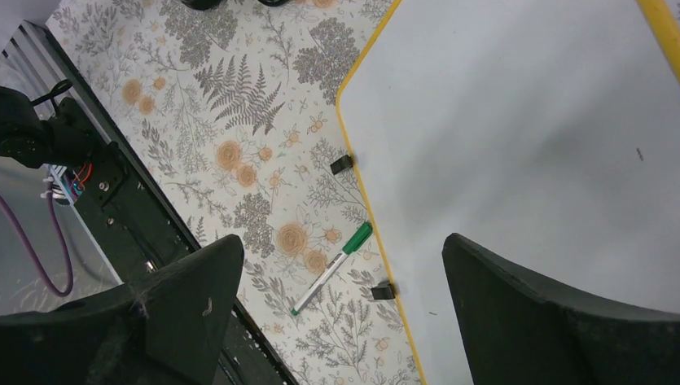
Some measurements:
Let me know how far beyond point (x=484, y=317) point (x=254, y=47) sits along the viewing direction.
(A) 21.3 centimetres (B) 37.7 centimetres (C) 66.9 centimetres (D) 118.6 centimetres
(B)
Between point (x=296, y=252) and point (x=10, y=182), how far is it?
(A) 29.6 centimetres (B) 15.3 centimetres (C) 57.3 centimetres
(C)
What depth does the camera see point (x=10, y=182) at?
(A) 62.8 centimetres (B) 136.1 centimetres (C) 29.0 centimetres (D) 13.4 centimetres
(A)
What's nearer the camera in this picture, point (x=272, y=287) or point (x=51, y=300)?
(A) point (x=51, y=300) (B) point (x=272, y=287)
(B)
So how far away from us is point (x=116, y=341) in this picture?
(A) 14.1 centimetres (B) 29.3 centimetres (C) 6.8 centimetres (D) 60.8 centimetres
(C)
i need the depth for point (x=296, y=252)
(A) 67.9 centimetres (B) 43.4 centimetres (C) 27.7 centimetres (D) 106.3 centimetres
(B)
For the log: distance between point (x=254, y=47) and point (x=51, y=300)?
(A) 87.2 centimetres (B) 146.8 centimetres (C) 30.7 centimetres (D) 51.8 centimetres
(D)
